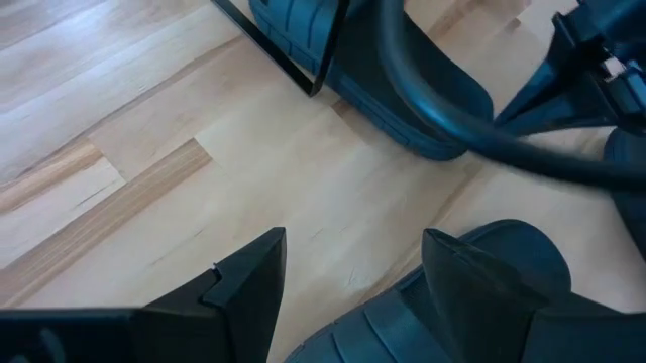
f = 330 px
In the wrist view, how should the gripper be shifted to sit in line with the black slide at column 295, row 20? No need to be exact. Left by 3 cm; up by 9 cm
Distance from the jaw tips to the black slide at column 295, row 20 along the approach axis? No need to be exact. 17 cm
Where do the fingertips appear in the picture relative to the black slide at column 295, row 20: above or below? Below
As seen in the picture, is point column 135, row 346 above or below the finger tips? Below
